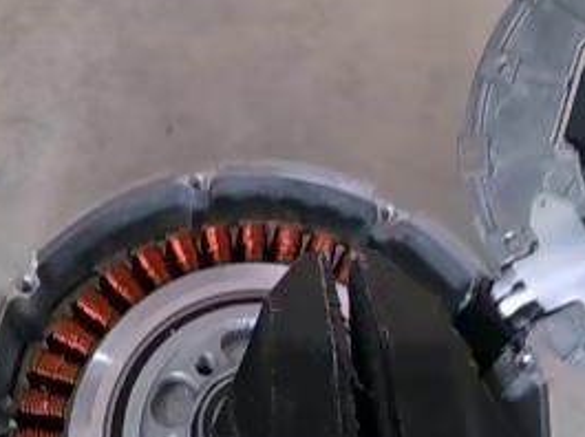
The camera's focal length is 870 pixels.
In camera coordinates, the spot at (564,87) has a depth of 14.7 cm.
Looking at the spot at (290,93) and the spot at (541,299), what sits nearer the lens is the spot at (541,299).
Going straight from the spot at (469,294) to the spot at (541,299) covers 1.1 cm.
Measured in 3D, the distance from the spot at (272,254) to the spot at (363,155) is 6.6 cm.
Of the spot at (272,254) and the spot at (363,155), the one sitting further away is the spot at (363,155).
Looking through the camera, the spot at (71,142) is about 18.4 cm away.
